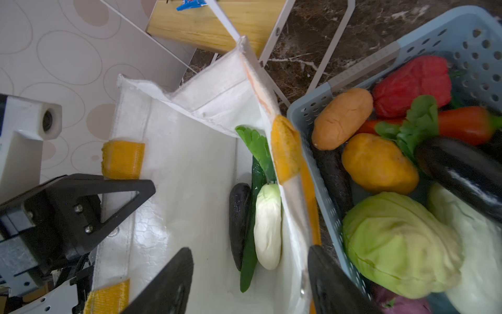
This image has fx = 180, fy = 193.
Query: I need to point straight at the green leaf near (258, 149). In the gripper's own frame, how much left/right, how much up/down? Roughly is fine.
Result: 13 mm right and 20 mm down.
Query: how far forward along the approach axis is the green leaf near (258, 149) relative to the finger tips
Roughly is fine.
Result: About 170 mm.
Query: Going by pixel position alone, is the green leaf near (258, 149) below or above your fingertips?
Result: Above.
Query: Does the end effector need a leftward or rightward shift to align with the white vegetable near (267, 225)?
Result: Right.
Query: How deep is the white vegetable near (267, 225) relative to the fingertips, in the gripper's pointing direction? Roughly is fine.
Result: About 132 mm.
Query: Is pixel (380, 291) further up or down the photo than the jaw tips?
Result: Down.
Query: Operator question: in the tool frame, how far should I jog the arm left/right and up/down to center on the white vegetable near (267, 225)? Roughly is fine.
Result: 27 mm right and 121 mm down.
